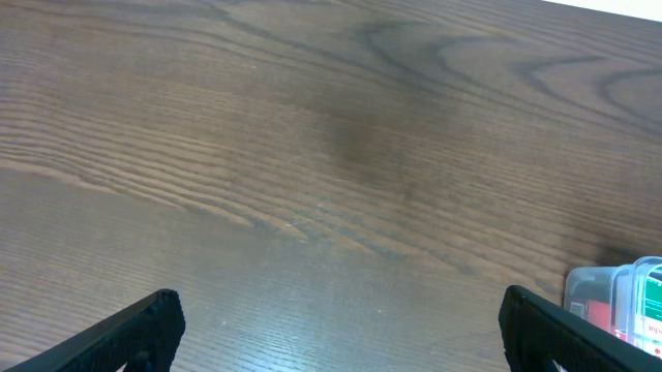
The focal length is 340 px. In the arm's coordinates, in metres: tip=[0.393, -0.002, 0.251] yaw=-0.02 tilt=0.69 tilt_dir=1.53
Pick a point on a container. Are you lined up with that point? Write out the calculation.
Container: pixel (612, 299)
Where the gripper would land if lowered vertically: (327, 276)
Offset right in the image: about 0.252 m
Offset up in the image: about -0.016 m
Image right, in the arm's axes = (cos(yaw), sin(yaw)) = (cos(-0.02), sin(-0.02)) = (1.000, -0.020)
Image up, in the arm's axes = (-sin(yaw), cos(yaw)) = (0.020, 1.000)
Move = offset right * image right + offset up * image up = 0.252 * (1.000, -0.020) + (-0.016) * (0.020, 1.000) = (0.252, -0.021) m
New position = tip + move = (0.393, -0.002) + (0.252, -0.021) = (0.645, -0.023) m
Distance to move = sqrt(0.252^2 + (-0.021)^2) = 0.253 m
Lined up (within 0.02 m)? 0.253 >= 0.02, so no
